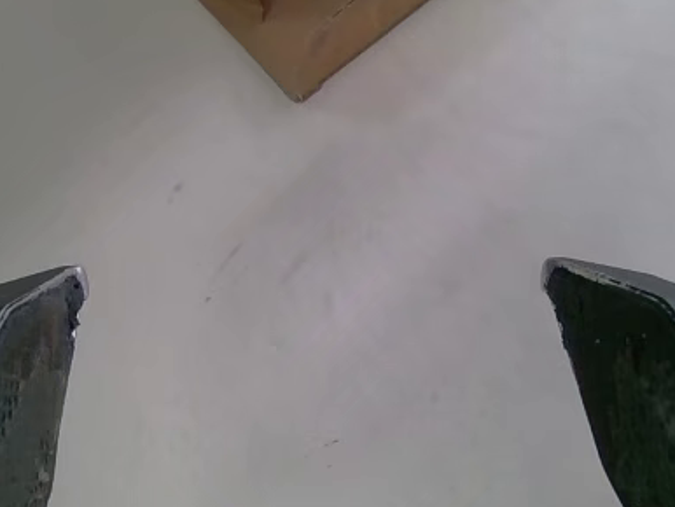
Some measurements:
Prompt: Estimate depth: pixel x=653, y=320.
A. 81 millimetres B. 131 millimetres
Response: A

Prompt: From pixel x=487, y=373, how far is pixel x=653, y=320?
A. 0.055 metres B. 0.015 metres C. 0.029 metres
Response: A

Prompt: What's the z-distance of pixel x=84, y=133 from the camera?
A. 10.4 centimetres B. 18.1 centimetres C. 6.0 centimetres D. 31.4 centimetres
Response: B

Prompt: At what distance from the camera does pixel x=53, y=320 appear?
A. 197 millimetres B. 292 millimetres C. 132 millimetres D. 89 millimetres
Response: D

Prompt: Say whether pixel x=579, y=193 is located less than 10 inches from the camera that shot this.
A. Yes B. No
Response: A

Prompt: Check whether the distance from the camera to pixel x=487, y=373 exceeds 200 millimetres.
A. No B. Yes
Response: A

